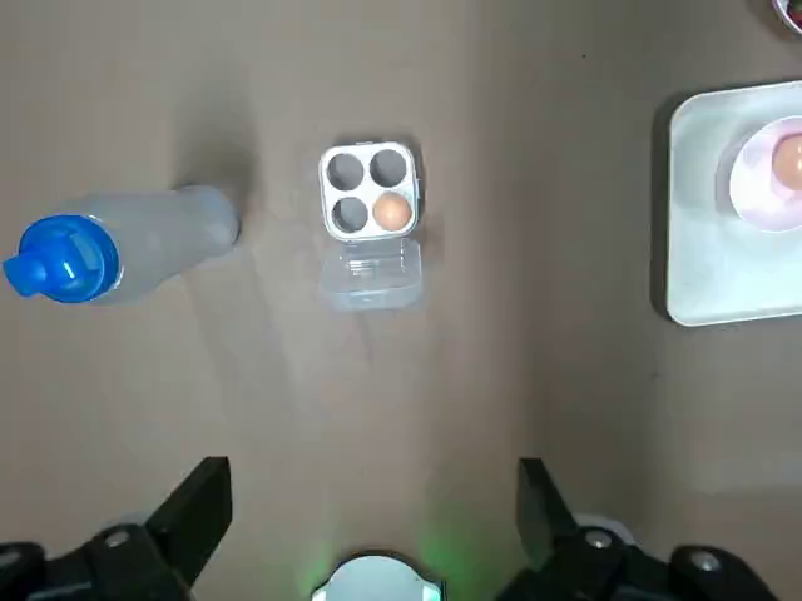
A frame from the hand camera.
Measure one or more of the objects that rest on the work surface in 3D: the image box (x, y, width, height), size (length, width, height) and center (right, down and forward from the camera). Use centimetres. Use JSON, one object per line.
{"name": "white egg carton", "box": [320, 141, 100, 102], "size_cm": [10.7, 10.4, 3.2], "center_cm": [-3.4, -12.3, 55.0]}

